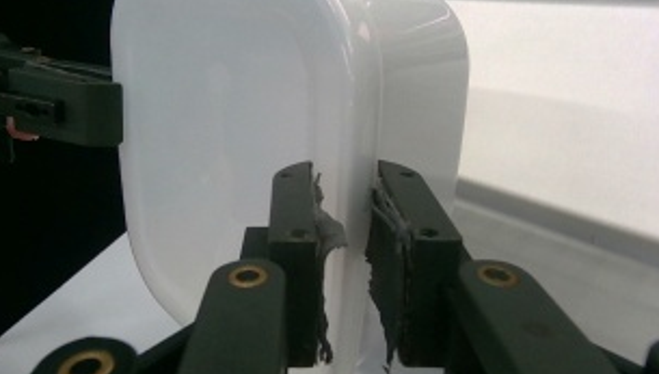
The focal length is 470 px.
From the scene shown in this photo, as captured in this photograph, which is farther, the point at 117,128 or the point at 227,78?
the point at 117,128

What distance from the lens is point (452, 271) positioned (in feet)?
0.249

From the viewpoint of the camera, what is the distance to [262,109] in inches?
4.86

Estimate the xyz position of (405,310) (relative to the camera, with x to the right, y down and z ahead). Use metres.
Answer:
(0.012, 0.020, 0.078)

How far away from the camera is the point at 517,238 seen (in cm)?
38.3

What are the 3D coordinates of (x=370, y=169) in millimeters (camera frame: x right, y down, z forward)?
(9, -4, 103)

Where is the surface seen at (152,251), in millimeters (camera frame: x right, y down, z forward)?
(-68, 25, 176)

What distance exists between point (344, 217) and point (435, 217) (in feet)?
0.085

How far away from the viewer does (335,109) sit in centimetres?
10.0

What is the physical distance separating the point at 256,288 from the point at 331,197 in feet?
0.138

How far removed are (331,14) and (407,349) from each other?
66mm

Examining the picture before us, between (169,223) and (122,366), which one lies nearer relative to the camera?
(122,366)

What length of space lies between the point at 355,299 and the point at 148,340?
393 millimetres

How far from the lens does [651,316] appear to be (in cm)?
31.4

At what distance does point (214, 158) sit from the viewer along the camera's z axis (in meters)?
0.147

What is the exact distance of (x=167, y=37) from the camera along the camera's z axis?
0.147 metres

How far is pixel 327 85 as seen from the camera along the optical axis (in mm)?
100

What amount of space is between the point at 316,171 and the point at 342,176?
0.033ft

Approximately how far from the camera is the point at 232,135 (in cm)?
13.7

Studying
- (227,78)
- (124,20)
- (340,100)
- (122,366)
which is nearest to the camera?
(122,366)

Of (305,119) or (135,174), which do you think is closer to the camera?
(305,119)

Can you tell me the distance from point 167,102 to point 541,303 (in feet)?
0.439

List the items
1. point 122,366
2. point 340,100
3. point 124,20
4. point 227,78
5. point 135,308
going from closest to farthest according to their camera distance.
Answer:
point 122,366 < point 340,100 < point 227,78 < point 124,20 < point 135,308
